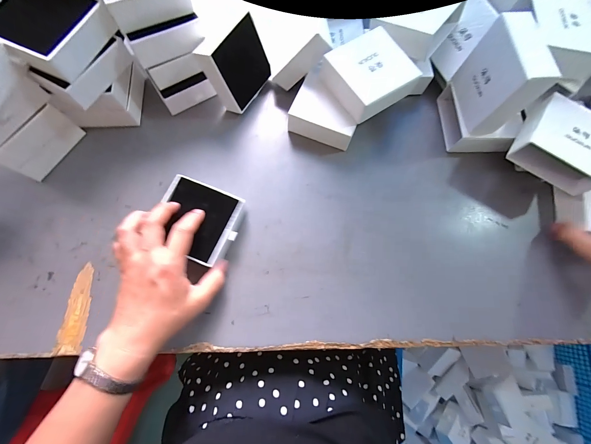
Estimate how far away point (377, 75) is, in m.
0.32
